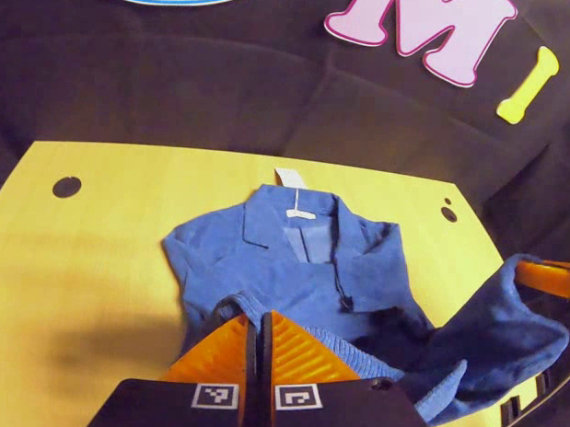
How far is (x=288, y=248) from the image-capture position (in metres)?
0.453

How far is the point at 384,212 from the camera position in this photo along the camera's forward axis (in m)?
0.602

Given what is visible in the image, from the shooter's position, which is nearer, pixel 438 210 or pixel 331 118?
pixel 331 118

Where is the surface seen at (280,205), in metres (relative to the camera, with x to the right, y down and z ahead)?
(-0.008, -0.015, 0.509)

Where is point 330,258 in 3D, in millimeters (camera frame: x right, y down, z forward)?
(74, 82, 468)

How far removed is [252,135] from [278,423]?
1.926 feet

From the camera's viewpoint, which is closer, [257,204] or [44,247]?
[44,247]

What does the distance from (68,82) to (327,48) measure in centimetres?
48.5

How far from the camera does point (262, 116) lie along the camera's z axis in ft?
1.812

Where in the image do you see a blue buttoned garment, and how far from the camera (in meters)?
(295, 262), 0.435 meters

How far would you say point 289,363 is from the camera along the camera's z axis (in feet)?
0.319

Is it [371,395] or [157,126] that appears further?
[157,126]

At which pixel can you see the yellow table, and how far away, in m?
(63, 281), 0.309 m

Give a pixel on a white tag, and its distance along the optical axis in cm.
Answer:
(291, 179), 59.3 cm

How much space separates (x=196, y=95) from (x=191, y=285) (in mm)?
385

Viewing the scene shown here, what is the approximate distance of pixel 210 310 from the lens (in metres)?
0.303

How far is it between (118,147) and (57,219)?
0.232 m

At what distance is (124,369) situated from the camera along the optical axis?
0.262 m

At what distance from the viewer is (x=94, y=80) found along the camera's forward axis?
40.6 centimetres

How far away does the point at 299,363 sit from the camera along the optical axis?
0.320 feet
